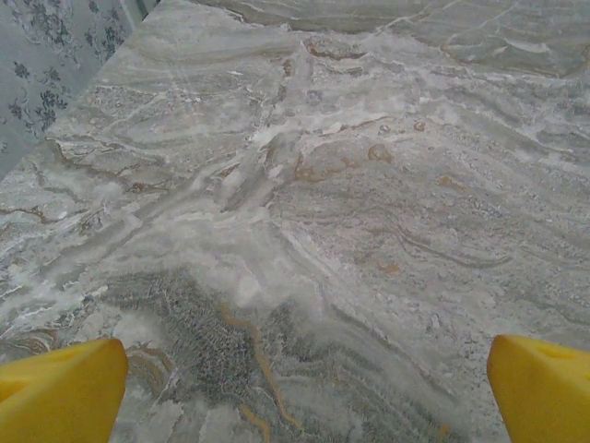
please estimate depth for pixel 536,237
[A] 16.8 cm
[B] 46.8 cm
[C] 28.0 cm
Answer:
[A]
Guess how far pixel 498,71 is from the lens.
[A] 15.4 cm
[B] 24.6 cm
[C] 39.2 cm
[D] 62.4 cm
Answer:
[B]
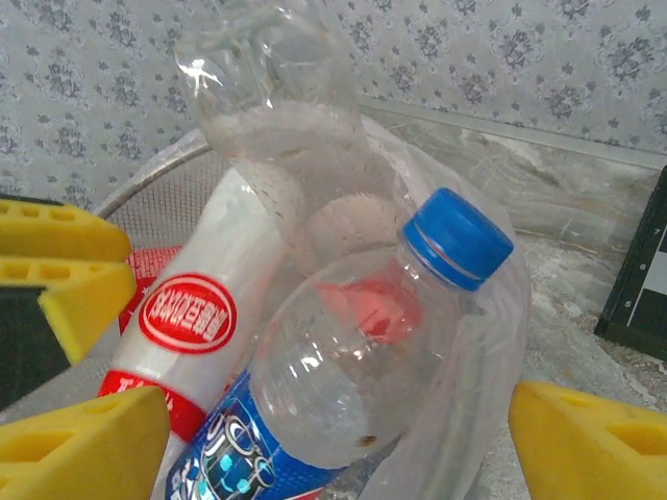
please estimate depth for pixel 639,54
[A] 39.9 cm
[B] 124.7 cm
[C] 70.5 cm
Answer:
[A]
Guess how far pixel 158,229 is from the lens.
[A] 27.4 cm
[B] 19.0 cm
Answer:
[A]
